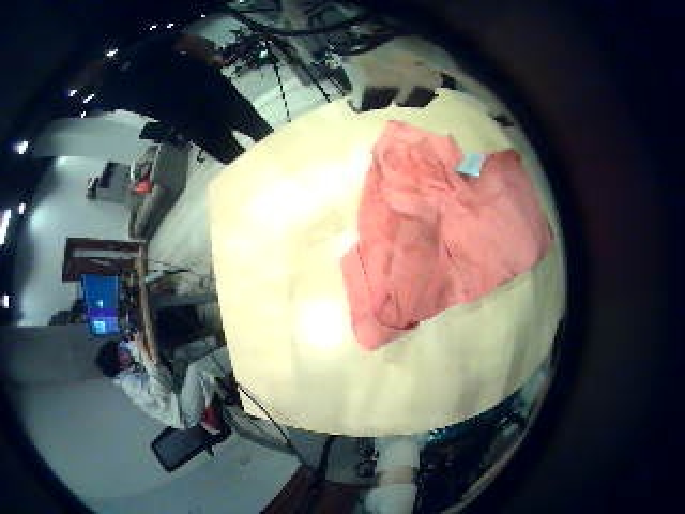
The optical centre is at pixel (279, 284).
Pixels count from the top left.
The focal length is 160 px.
* **closer: the surface at <257, 262> or the surface at <208, 315>:** surface at <257, 262>
* **range to the surface at <377, 373> (meters):** 0.229
* **the surface at <180, 337> depth from viewpoint (meters):** 1.660
* **deeper object, the surface at <394, 382> vs the surface at <245, 185>:** surface at <245, 185>
* **the surface at <148, 318> range from camera (meters):** 0.786
